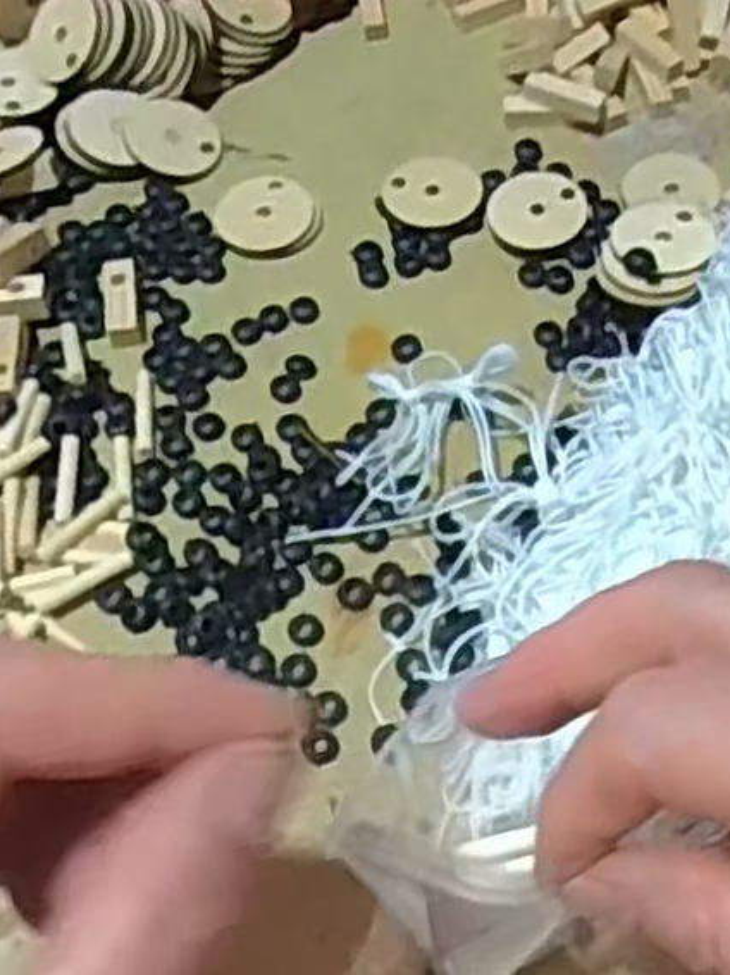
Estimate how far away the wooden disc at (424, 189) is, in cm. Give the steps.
Edges: (378, 193), (483, 193)
True span: about 3.7 cm
Apparent span = 483 - 378 = 105 px
Focal length: about 1280 px
Depth = focal length * true span / apparent span = 1280 * 3.7 / 105 = 45.1 cm
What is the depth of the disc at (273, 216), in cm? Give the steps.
Edges: (211, 216), (322, 216)
True span: about 3.9 cm
Apparent span = 322 - 211 = 111 px
Depth = focal length * true span / apparent span = 1280 * 3.9 / 111 = 45.0 cm
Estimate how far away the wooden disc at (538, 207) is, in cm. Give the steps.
Edges: (485, 212), (591, 212)
True span: about 3.7 cm
Apparent span = 591 - 485 = 106 px
Depth = focal length * true span / apparent span = 1280 * 3.7 / 106 = 44.7 cm
